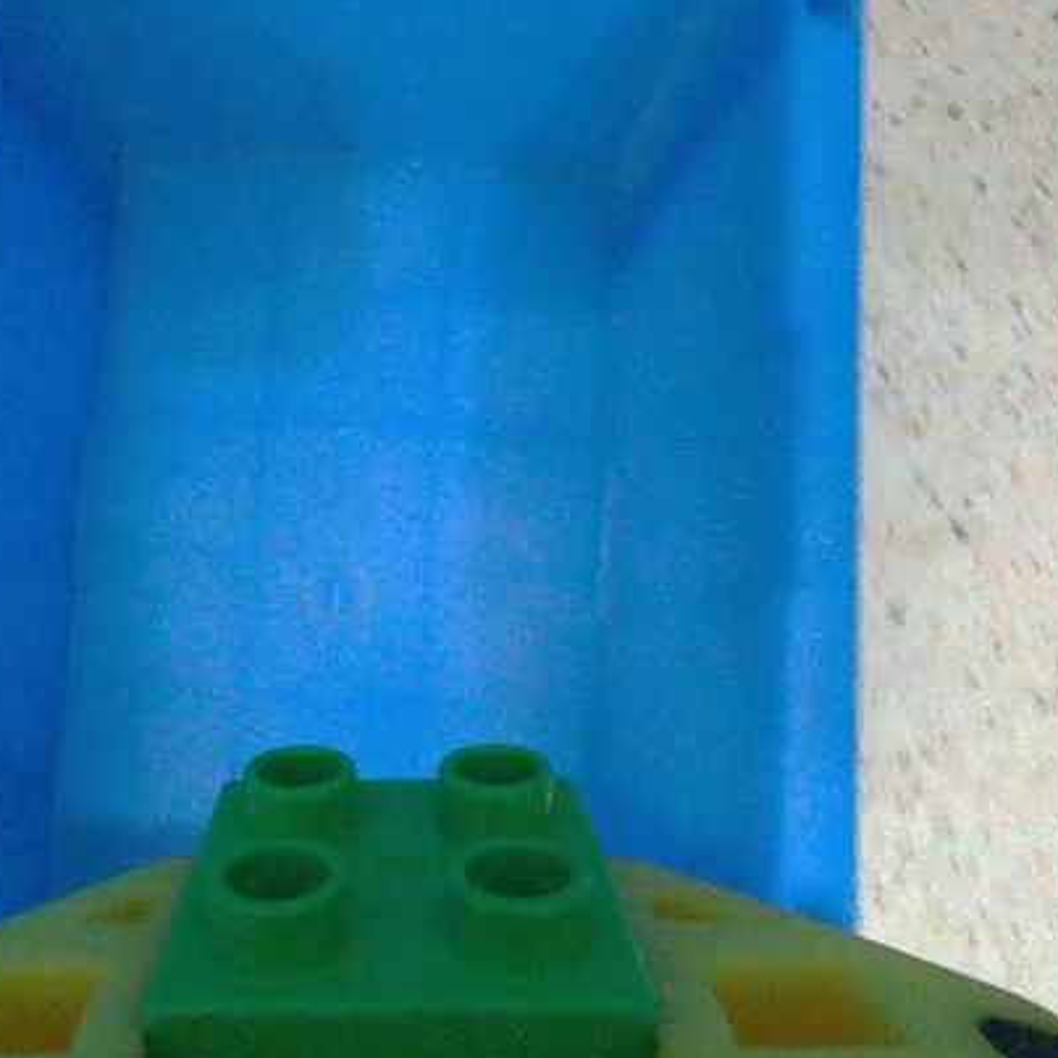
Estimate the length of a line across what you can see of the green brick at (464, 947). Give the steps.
Real size ~ 3.0 cm
Opposite edges: (166, 947), (634, 947)
Apparent size = 634 - 166 = 468 px
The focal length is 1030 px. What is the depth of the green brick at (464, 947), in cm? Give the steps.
Depth = focal length * real size / apparent size = 1030 * 3.0 / 468 = 6.6 cm
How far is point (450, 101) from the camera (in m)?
0.226
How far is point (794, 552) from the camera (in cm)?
13.7
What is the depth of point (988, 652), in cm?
24.8
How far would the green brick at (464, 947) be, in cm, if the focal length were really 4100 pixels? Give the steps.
Depth = focal length * real size / apparent size = 4100 * 3.0 / 468 = 26.3 cm
